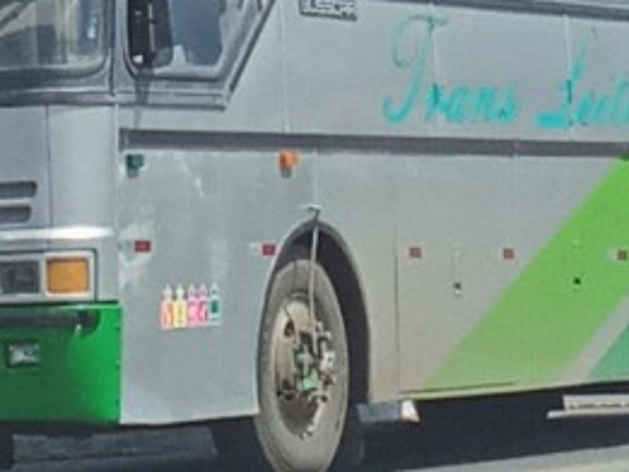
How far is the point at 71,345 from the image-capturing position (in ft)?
51.6

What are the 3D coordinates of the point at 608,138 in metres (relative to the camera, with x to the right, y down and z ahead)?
(1.70, -0.56, 20.80)

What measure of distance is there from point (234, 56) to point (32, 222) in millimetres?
1632

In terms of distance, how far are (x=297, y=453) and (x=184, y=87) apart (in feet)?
6.57

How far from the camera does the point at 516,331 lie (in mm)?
19761

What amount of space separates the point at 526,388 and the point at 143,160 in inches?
171

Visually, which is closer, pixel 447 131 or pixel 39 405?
pixel 39 405

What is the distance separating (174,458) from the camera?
20.9 meters

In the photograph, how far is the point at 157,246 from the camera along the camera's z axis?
53.6 feet

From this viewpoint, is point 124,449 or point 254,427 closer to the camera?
point 254,427

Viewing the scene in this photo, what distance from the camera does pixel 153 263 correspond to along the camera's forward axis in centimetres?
1629

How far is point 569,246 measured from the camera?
20.3 m

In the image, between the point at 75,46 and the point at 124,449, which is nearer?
the point at 75,46

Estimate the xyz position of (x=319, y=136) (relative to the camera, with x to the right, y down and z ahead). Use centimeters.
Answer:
(2, -49, 1776)

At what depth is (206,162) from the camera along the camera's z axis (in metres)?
16.7

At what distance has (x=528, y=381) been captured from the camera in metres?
19.9

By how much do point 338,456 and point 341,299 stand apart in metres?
0.87

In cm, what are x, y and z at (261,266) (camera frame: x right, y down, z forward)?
(-25, 14, 1717)

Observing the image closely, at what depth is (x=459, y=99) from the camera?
19201 mm

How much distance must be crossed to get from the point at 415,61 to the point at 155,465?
3038 mm

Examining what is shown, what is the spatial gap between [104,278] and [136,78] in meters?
0.93
